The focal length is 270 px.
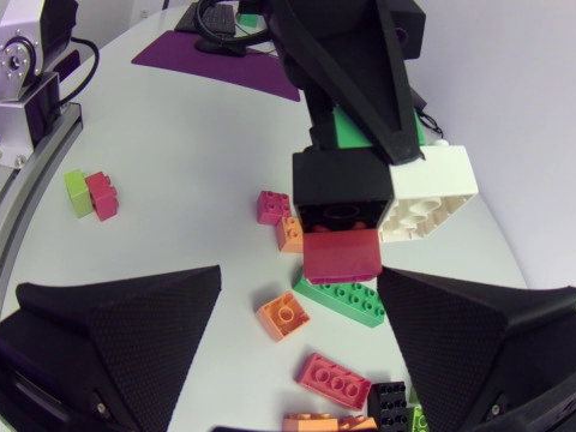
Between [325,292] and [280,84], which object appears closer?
[325,292]

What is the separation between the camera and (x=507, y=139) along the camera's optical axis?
1.799 feet

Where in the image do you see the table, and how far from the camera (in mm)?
(169, 132), 319 mm

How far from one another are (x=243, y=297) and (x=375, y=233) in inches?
6.26

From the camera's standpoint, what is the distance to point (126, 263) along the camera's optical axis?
20.4cm

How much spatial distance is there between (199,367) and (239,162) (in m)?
0.239

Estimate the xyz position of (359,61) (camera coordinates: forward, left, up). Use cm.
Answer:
(9.3, -2.8, 6.1)

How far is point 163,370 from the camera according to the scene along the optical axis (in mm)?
67

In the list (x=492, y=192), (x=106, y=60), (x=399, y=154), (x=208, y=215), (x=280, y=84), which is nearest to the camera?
(x=399, y=154)

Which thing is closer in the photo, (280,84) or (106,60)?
(106,60)

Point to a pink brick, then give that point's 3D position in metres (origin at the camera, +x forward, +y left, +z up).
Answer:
[333, 381], at (0.196, -0.035, -0.138)

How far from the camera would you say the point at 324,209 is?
0.088 m

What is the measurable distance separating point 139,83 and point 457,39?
3.332 feet

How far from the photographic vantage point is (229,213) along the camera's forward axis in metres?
0.281

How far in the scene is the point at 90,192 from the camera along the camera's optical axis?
196 millimetres

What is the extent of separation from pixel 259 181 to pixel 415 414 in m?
0.307

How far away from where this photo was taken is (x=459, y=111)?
0.719 meters

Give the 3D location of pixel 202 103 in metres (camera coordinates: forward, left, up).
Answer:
(0.384, 0.135, 0.172)

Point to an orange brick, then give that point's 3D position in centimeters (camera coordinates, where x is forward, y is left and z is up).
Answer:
[283, 315], at (21.8, 0.4, -8.3)

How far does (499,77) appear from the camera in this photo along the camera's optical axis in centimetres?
55.0

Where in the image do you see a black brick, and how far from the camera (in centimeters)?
[342,191], 8.3 centimeters
